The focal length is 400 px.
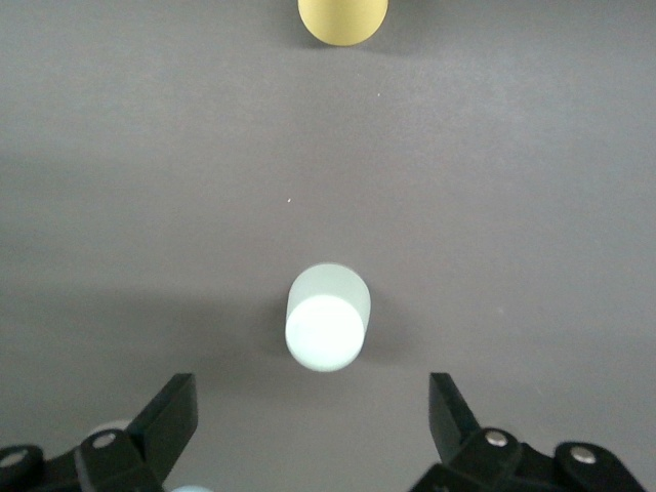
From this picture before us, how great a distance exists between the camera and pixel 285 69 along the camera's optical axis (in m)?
0.343

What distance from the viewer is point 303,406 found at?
1.239 ft

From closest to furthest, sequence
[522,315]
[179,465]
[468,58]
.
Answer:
[468,58] → [522,315] → [179,465]

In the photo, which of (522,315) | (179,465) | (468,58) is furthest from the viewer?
(179,465)

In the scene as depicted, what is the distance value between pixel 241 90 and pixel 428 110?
164 mm

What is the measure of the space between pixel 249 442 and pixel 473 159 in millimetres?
338

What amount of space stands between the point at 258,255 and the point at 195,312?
8.1cm

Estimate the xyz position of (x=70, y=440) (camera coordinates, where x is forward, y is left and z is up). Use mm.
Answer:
(388, 257, -190)

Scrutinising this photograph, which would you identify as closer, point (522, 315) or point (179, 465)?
point (522, 315)

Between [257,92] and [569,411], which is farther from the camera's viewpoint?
[569,411]

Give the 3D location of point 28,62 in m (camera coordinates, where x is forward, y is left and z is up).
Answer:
(0.349, 0.268, 0.165)

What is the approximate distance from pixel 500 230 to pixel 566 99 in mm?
124

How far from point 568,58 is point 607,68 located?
1.34 inches

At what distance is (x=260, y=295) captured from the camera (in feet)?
1.202

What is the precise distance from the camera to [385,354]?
0.369m

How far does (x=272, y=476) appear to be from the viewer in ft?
1.269

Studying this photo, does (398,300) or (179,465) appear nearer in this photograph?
(398,300)

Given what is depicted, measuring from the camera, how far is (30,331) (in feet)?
1.237

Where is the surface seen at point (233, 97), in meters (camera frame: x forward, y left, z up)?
(0.347, 0.086, 0.131)

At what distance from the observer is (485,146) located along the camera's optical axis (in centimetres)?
34.5

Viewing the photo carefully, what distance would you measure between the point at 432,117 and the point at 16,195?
38.4 cm

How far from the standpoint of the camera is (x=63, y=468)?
102mm

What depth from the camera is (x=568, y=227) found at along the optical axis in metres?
0.351
